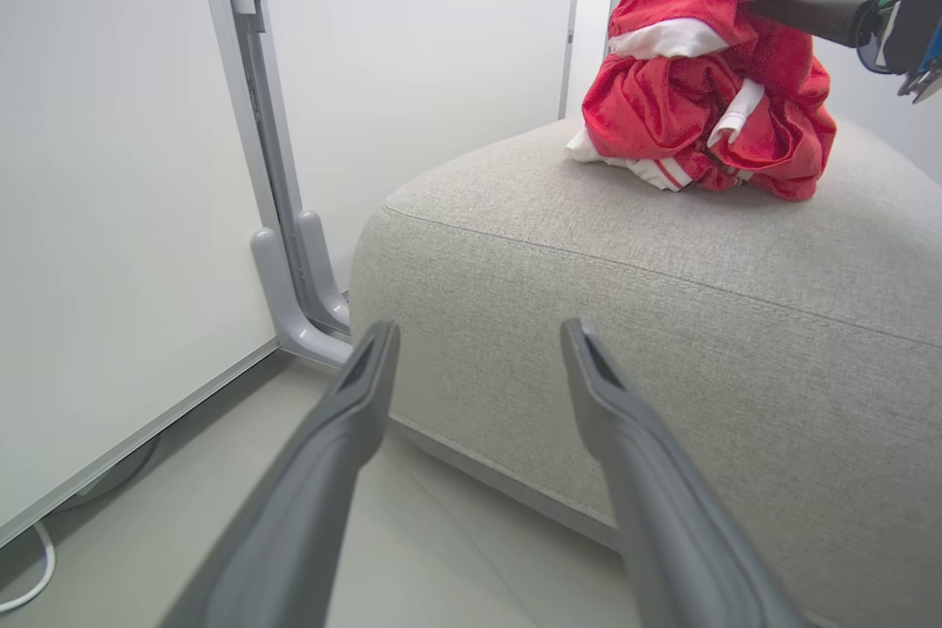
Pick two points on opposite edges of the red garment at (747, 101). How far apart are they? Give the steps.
Real size ≈ 17.0 cm
Endpoints: (606, 59), (835, 128)
Apparent size = sqrt((835 - 606)^2 + (128 - 59)^2) = 239 px
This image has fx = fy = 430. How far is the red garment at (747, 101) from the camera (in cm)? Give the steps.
Distance = focal length * real size / apparent size = 430 * 17.0 / 239 = 30.6 cm
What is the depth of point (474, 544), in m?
0.462
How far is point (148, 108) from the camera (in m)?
0.411
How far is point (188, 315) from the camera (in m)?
0.504
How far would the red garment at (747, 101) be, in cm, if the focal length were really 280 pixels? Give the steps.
Distance = focal length * real size / apparent size = 280 * 17.0 / 239 = 19.9 cm
